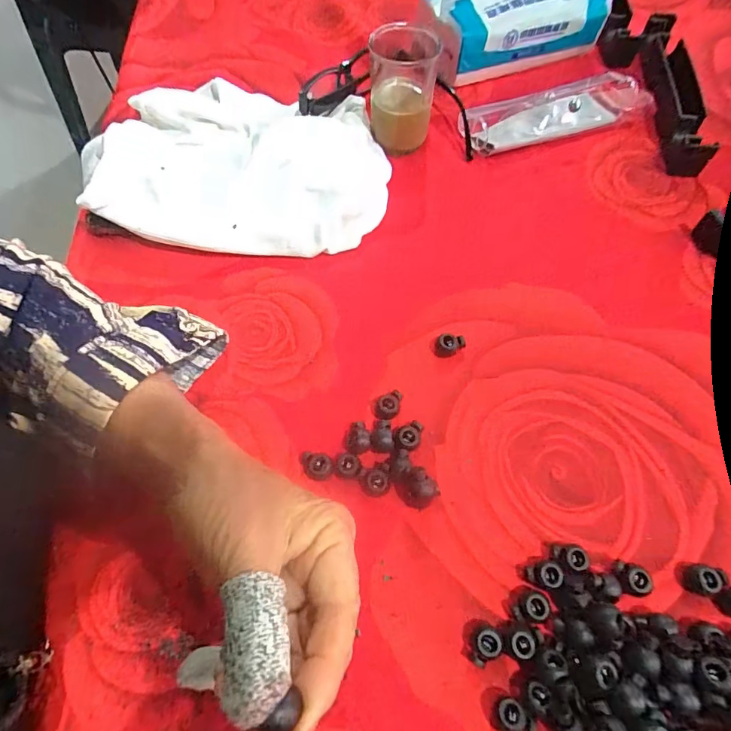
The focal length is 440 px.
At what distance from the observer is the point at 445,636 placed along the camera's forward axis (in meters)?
0.23

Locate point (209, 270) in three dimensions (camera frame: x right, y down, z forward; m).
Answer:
(-0.116, -0.071, 0.331)

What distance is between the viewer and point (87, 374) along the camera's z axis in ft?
0.77

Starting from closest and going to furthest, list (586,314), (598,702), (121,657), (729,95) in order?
1. (598,702)
2. (121,657)
3. (586,314)
4. (729,95)

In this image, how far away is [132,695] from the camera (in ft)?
0.71

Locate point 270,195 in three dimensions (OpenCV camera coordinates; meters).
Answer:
(-0.071, -0.129, 0.334)

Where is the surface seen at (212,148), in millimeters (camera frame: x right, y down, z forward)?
(-125, -178, 362)

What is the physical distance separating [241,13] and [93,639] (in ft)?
1.94

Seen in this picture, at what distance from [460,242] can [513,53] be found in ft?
0.68

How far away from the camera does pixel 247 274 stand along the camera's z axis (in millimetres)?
330

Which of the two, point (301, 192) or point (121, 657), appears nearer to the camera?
point (121, 657)

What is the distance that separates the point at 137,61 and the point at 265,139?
0.21m

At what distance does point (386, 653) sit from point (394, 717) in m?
0.03

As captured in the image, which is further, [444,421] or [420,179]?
[420,179]

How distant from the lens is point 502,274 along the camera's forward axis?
0.33m

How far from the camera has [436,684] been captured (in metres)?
0.22

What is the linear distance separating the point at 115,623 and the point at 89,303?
0.580 feet

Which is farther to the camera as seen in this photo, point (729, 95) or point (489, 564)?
point (729, 95)

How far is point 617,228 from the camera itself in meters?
0.34

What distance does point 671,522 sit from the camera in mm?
249

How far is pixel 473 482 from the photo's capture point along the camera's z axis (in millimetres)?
263

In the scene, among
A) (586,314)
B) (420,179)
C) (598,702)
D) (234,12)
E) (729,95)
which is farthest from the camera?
(234,12)

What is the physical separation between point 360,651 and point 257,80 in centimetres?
49.1
